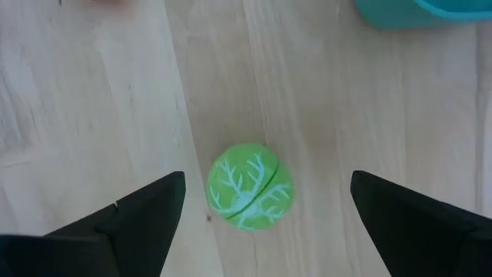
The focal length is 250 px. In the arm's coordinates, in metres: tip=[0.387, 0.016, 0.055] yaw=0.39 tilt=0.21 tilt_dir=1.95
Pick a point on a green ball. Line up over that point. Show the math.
Green ball: pixel (250, 195)
Where the gripper would land: (267, 170)
Gap right in the image ≈ -0.009 m
Gap up in the image ≈ -0.012 m
Image right, in the arm's axes = (cos(yaw), sin(yaw)) = (cos(0.39), sin(0.39)) = (0.925, 0.380)
Image up, in the arm's axes = (-sin(yaw), cos(yaw)) = (-0.380, 0.925)
Move = gap right * image right + gap up * image up = -0.009 * (0.925, 0.380) + (-0.012) * (-0.380, 0.925) = (-0.004, -0.015) m
Goal = tip + move = (0.387, 0.016) + (-0.004, -0.015) = (0.383, 0.001) m
Distance to move = sqrt((-0.004)^2 + (-0.015)^2) = 0.016 m
Lined up before the move (within 0.02 m)? 0.016 < 0.02, so yes
